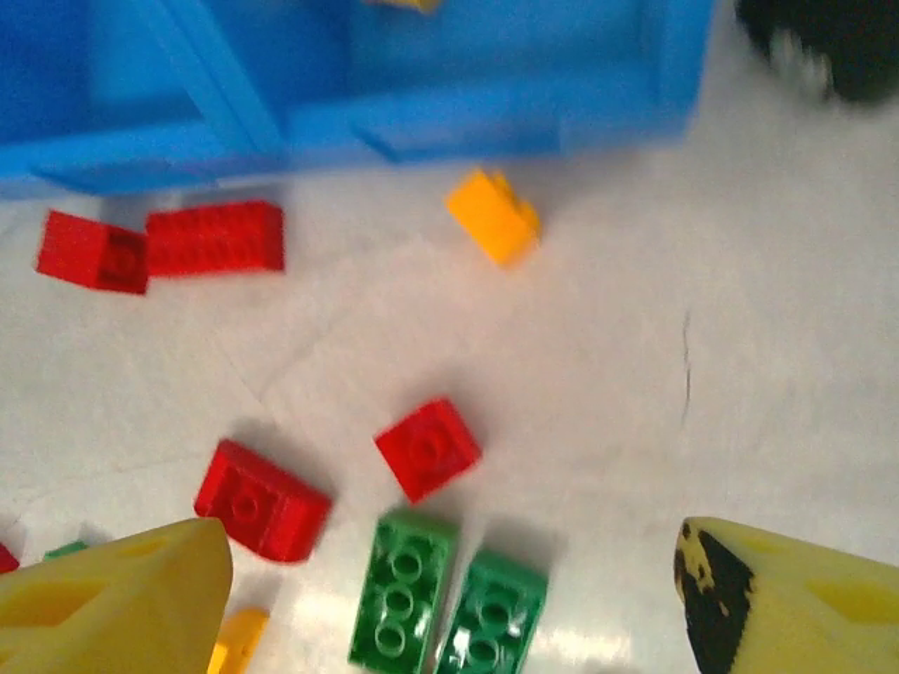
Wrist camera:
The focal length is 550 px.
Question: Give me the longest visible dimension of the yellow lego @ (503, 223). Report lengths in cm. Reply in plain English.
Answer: From one end to the other, the yellow lego @ (503, 223) is roughly 3.5 cm.

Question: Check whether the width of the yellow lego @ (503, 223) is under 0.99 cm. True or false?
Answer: False

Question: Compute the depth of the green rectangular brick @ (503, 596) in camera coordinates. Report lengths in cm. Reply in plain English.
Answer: In this image, the depth of the green rectangular brick @ (503, 596) is roughly 21.4 cm.

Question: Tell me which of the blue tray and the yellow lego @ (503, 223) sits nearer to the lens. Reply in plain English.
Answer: Comparing how far the blue tray and the yellow lego @ (503, 223) are from the camera, the nearer is the yellow lego.

